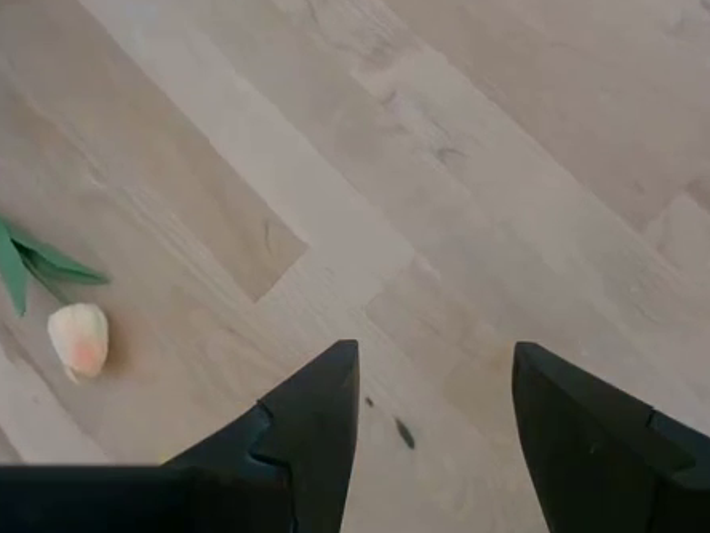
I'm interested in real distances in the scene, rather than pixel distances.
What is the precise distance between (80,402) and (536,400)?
34.0 centimetres

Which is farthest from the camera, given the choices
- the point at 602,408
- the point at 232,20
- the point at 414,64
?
the point at 232,20

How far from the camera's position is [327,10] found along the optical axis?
333 millimetres

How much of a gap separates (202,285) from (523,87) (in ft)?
0.76

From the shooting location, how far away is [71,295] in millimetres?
355

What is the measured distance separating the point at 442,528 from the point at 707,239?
21.6 cm

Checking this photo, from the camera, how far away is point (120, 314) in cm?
34.7

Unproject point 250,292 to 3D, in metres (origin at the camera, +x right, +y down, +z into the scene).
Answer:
(-0.065, 0.016, 0.327)

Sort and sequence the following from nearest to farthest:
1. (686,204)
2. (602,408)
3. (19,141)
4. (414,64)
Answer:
1. (602,408)
2. (686,204)
3. (414,64)
4. (19,141)

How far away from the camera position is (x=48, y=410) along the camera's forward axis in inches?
13.89

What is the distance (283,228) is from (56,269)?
6.33 inches

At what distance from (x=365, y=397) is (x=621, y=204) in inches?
7.19

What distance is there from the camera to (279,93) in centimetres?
33.5

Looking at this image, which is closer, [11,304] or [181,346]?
[181,346]

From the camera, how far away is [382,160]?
31.4cm

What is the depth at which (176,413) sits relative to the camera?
1.084 feet

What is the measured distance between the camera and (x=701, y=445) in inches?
2.40

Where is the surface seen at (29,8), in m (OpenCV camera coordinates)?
(-0.235, -0.186, 0.389)

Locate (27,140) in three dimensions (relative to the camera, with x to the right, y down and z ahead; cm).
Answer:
(-22.9, -8.9, 37.8)

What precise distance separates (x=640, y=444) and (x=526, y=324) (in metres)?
0.23

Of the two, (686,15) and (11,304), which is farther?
(11,304)

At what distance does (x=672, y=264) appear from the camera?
26.9cm

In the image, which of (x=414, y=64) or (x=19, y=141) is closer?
(x=414, y=64)
